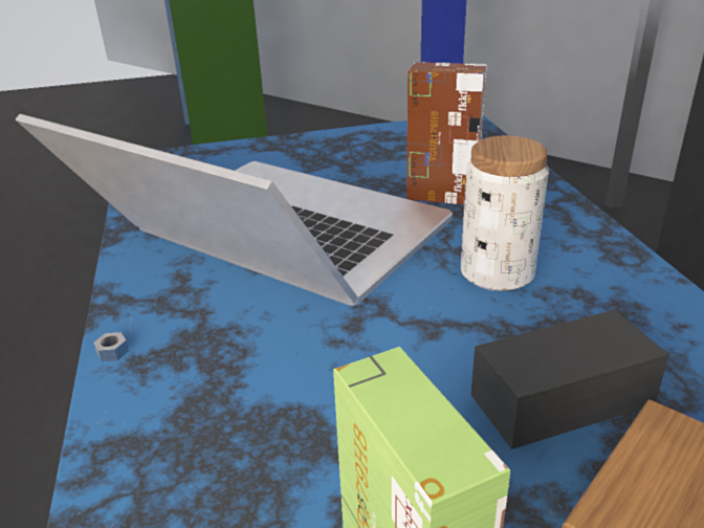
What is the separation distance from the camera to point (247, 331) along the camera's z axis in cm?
64.1

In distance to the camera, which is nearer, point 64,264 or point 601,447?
point 601,447

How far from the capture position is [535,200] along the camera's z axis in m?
0.634

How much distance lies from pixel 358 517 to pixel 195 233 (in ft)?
1.424

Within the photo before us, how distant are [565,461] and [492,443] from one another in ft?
0.175

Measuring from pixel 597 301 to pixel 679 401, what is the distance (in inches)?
5.74

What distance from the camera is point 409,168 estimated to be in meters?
0.852

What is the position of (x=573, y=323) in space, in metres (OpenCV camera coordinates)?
(0.183, 0.049, 0.549)

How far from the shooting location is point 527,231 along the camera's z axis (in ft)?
2.123

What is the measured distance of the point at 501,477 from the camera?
27.2 centimetres

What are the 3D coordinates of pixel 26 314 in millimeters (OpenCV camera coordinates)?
(-1118, 174, 2257)

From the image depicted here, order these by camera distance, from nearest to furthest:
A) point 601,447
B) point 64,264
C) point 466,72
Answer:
point 601,447, point 466,72, point 64,264

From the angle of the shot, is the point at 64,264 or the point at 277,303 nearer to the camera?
the point at 277,303

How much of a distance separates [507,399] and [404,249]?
0.918ft

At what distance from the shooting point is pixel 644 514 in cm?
37.0

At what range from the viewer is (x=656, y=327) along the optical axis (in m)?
0.627

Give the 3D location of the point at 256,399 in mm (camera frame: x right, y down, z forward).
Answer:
(-81, 115, 560)

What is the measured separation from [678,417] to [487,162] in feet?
0.927

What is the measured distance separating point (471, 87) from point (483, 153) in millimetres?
179

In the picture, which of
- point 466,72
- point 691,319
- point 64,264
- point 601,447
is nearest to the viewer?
point 601,447

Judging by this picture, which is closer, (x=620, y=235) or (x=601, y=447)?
(x=601, y=447)

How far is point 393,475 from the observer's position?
290 millimetres

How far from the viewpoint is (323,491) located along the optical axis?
0.476 meters
